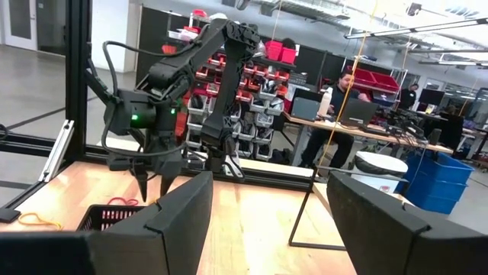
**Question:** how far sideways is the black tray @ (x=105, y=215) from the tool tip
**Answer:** 25.1 cm left

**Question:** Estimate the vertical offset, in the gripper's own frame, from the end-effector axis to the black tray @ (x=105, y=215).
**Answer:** 21.4 cm down

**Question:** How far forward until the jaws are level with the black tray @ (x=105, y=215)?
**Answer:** Around 25.1 cm

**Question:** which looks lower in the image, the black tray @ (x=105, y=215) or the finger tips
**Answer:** The black tray @ (x=105, y=215)

